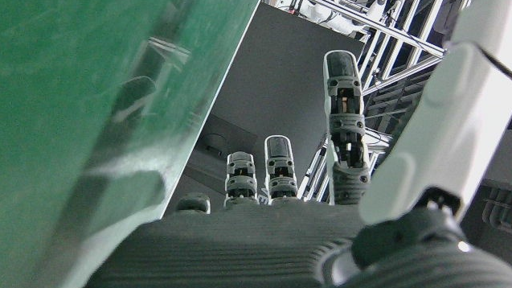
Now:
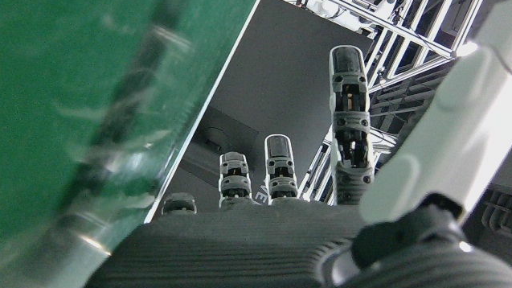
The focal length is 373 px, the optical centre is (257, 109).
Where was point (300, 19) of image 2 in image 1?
[294, 26]
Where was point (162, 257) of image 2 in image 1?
on the gripper
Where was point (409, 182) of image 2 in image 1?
moved
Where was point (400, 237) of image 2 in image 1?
on the gripper
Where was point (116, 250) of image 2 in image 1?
on the gripper
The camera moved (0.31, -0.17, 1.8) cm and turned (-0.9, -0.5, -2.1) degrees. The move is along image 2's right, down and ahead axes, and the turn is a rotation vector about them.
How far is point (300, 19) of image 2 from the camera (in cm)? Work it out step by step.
Match in image 1: (294, 26)
Lens distortion: small
With the camera's turn undone = (294, 26) rotated by (0.9, 0.5, 2.1) degrees = (301, 21)
Shift in y = 21 − 19 = 2 px, too small to triangulate
Depth ≈ 57.5 cm
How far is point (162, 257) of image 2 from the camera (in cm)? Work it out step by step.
Match in image 1: it moves with the camera, so can't triangulate
Depth ≈ 7.6 cm
